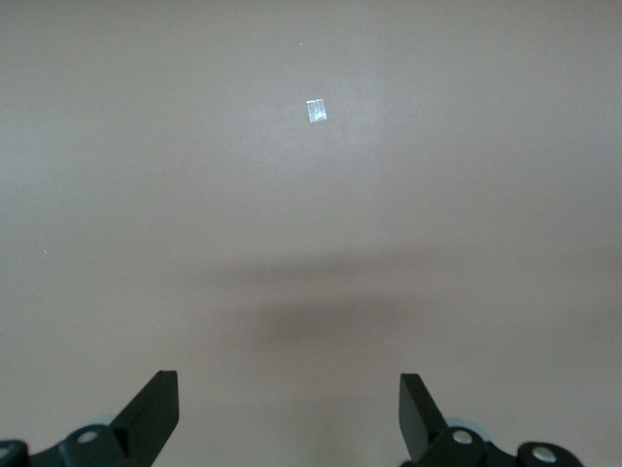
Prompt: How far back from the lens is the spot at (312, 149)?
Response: 54.4 cm

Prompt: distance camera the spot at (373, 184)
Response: 55.0 cm

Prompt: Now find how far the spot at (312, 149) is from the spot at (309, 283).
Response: 20.2 cm

